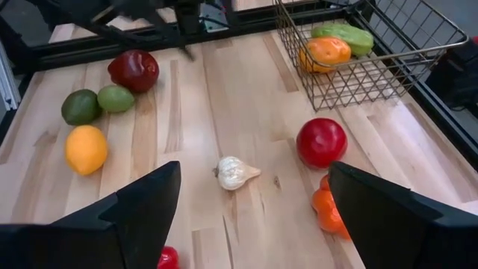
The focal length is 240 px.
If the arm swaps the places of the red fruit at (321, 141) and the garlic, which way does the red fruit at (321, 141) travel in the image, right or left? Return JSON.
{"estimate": "left"}

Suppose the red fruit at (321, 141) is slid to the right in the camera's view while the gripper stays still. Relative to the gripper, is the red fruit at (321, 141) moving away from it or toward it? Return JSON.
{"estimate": "away from it"}

